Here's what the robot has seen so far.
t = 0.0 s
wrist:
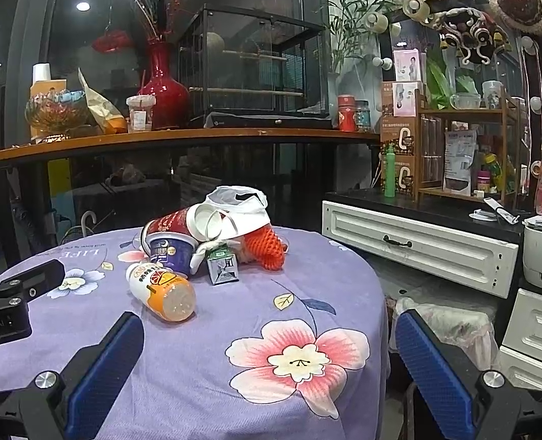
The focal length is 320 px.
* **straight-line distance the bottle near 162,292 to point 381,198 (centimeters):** 91.5
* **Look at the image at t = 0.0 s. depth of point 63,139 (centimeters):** 82.1
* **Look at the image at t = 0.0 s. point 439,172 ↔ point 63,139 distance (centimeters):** 137.3
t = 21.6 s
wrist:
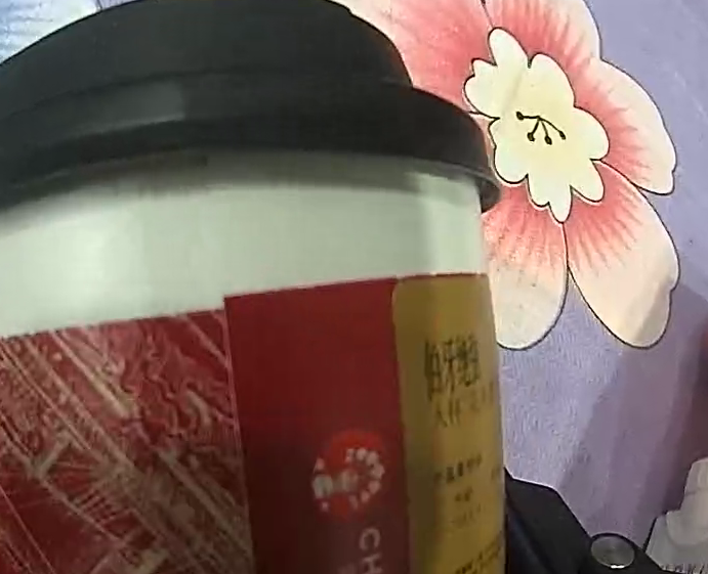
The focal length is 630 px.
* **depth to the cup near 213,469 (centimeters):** 5.4
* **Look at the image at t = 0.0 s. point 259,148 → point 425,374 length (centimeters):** 228.4
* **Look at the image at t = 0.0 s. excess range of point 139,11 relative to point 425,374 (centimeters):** 95.6
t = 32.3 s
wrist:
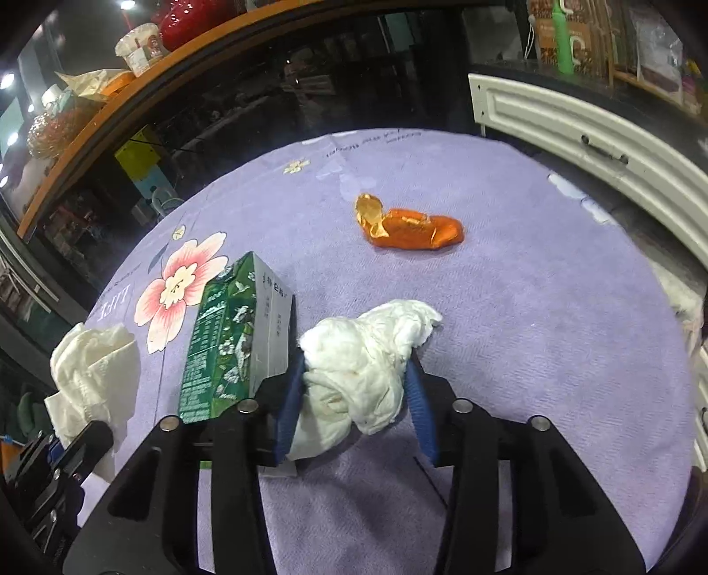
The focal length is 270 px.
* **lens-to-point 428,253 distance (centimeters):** 16.8
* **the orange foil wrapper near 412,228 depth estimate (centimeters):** 15.9
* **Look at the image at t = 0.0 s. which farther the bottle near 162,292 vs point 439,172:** point 439,172
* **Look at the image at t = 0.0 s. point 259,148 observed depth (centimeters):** 229.1
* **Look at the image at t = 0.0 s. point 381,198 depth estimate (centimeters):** 108.9
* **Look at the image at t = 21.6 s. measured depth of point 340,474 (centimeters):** 5.7
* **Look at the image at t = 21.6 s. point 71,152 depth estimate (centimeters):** 5.2
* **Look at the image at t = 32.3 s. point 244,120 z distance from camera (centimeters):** 126.2
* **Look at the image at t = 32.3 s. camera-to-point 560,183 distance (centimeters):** 16.9
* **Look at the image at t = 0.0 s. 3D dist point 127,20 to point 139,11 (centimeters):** 34.2
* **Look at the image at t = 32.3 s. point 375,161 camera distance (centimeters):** 27.0
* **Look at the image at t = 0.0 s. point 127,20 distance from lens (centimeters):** 127.8
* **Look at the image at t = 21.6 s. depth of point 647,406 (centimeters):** 19.4
